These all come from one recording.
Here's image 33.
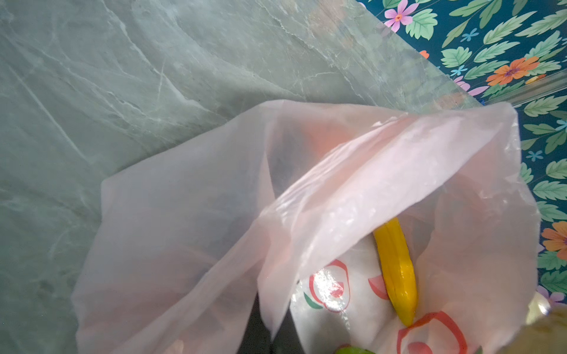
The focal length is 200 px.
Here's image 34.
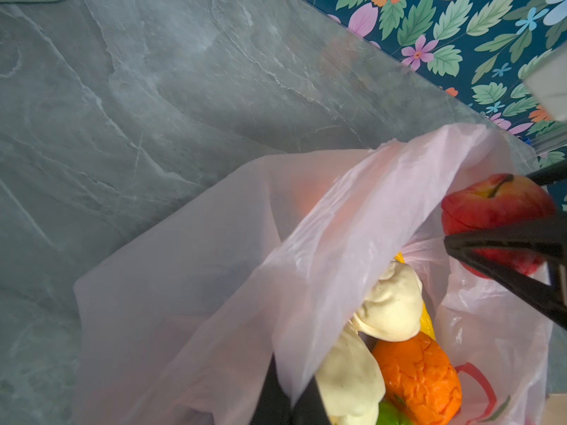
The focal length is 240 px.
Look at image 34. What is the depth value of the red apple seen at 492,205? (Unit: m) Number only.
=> 0.145
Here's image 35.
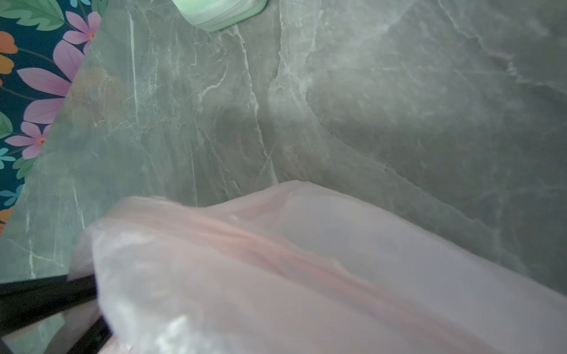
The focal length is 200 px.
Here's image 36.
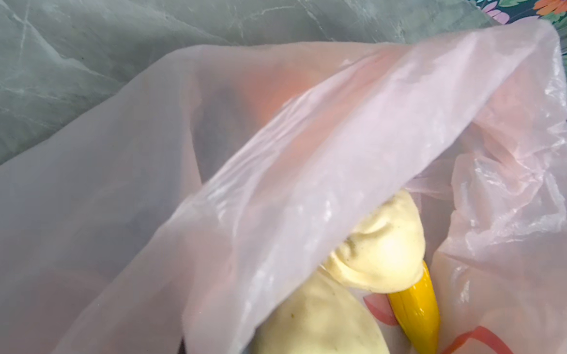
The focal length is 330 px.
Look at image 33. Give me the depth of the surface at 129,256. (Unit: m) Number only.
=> 0.122
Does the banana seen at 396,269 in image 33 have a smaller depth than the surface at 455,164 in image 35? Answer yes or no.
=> No
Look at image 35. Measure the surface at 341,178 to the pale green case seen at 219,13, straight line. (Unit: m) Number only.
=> 0.158
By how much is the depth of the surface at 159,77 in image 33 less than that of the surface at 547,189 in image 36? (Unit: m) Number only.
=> 0.097
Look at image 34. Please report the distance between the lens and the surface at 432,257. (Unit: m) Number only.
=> 0.247
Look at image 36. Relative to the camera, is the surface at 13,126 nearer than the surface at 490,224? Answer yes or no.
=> Yes
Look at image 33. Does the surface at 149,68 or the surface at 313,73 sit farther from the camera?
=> surface at 313,73
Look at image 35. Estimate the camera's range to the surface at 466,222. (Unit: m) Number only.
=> 0.114
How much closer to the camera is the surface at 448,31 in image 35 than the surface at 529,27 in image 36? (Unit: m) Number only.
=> 0.048
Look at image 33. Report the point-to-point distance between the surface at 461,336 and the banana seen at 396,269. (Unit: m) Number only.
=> 0.064
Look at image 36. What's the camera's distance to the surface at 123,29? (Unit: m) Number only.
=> 0.174
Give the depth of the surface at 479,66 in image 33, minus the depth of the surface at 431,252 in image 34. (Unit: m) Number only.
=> 0.244
